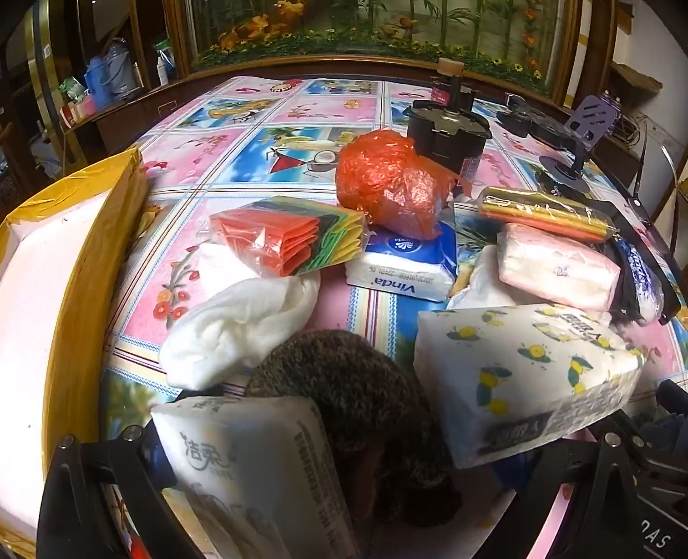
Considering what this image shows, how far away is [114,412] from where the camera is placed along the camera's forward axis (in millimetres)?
93

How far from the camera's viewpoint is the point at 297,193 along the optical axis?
0.196 m

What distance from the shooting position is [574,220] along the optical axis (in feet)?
0.375

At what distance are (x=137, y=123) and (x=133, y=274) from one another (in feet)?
4.806

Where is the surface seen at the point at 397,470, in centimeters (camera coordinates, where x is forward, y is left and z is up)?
(6.0, -1.4, -5.0)

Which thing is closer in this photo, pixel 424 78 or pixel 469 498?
pixel 469 498

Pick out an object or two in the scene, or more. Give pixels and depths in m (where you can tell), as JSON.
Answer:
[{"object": "yellow box", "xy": [90, 257]}, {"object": "tissue pack", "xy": [250, 475], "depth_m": 0.043}]

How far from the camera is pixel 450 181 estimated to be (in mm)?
120

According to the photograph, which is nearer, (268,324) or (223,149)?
(268,324)

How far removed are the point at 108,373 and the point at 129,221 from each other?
114 mm

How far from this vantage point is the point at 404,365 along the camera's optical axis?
11.8 centimetres

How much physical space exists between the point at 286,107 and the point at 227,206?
24.5cm

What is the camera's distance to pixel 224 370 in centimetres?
8.5

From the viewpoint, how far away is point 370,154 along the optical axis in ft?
0.422

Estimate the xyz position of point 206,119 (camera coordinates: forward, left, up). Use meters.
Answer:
(0.327, 0.199, 0.237)

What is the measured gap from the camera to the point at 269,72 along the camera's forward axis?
95.4cm

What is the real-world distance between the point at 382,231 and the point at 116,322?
0.537 feet

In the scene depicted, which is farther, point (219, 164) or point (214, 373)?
point (219, 164)
